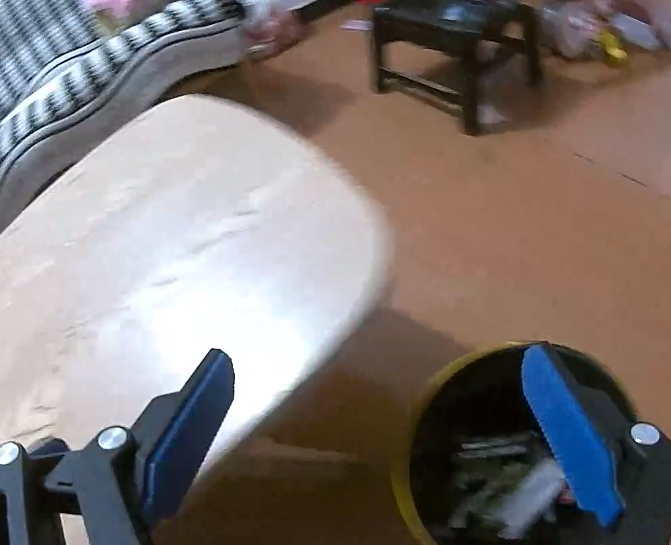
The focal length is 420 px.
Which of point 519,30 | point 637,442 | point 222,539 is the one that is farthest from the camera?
point 519,30

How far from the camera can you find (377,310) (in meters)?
0.254

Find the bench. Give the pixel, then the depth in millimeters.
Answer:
(162, 266), 321 millimeters

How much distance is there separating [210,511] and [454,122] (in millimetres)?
1069

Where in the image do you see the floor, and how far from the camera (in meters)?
[615, 233], 0.692 meters

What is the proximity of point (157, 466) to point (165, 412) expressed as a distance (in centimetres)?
1.6

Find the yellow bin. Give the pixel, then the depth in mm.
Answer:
(514, 466), 482 mm

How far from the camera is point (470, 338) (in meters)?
0.673

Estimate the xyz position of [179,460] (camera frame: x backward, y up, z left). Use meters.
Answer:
(-0.080, -0.041, 0.035)

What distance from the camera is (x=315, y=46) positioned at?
1.602 meters

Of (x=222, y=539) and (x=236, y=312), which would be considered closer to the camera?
(x=236, y=312)

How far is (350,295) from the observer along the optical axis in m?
0.254

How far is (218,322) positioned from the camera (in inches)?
10.61

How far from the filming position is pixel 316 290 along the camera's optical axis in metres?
0.262

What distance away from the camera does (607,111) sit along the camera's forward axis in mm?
902

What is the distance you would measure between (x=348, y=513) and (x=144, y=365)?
45.3 centimetres

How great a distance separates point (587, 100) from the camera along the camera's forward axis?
94.9cm

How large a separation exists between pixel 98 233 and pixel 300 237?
0.798ft

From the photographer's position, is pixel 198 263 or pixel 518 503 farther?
pixel 518 503

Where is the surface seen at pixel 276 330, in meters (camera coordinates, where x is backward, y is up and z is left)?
(-0.253, -0.036, 0.037)
